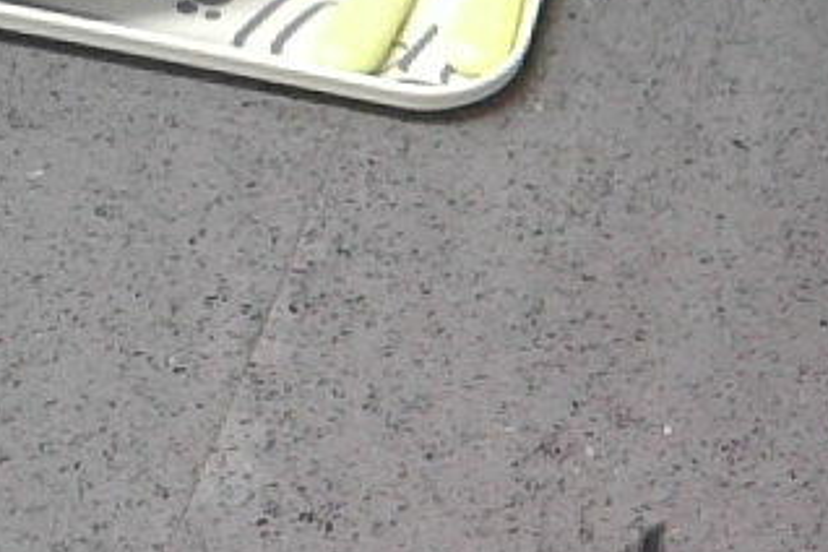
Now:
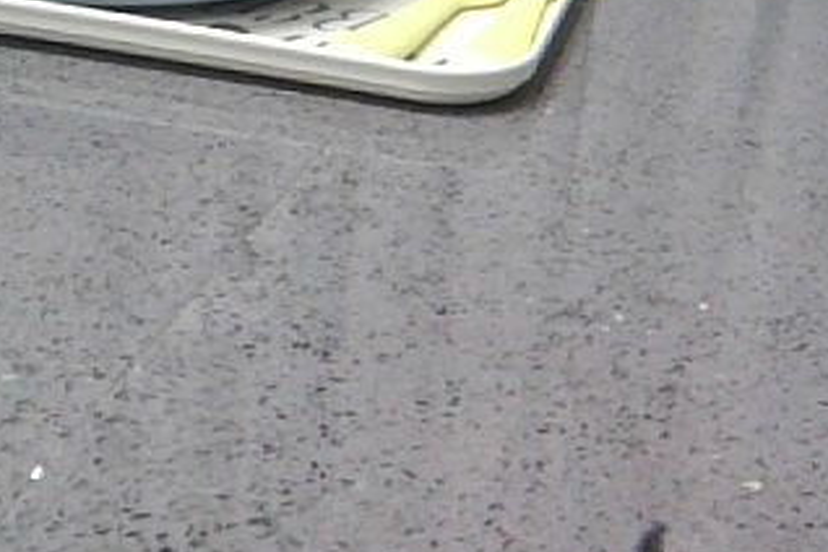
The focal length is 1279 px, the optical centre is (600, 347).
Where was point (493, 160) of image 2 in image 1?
[482, 199]
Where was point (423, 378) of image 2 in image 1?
out of view
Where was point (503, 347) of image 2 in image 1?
[486, 502]
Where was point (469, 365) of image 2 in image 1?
[455, 533]
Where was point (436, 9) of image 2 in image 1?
out of view
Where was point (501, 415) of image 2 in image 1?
out of view
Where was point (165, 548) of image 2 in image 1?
out of view
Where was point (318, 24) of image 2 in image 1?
out of view
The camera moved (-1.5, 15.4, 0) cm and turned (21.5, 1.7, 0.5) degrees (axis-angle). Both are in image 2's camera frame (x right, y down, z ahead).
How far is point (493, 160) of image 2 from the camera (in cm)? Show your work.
In image 1: (482, 199)
Lens distortion: small
With the camera's turn undone = (482, 199) rotated by (-21.5, -1.7, -0.5) degrees = (440, 689)
Shift in y = 689 - 160 = 529 px
Pixels from centre = 689 - 347 = 342 px
Depth = (focal length × move down - pixels from centre × move ahead) / shift = (1279 × 15.4 - 342 × 0) / 529 = (19696.6 - 0) / 529 = 19696.6 / 529 = 37.2 cm
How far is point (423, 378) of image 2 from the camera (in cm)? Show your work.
In image 1: out of view, so can't triangulate
Estimated depth ≈ 26.9 cm
